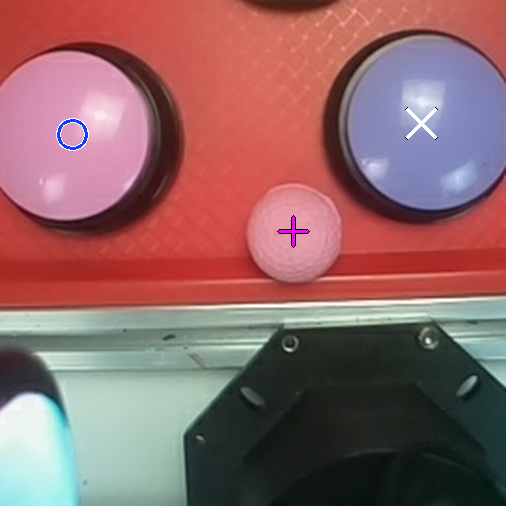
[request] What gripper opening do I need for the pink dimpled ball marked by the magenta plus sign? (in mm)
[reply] Roughly 41 mm
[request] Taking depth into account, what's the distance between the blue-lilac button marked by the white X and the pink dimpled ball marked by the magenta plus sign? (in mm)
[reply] Roughly 69 mm
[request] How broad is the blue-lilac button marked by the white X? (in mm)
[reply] Roughly 75 mm
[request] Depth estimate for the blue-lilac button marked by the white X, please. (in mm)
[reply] Roughly 256 mm
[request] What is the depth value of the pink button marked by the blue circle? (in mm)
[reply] Roughly 250 mm
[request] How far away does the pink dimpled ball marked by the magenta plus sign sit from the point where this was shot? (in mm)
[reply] Roughly 260 mm
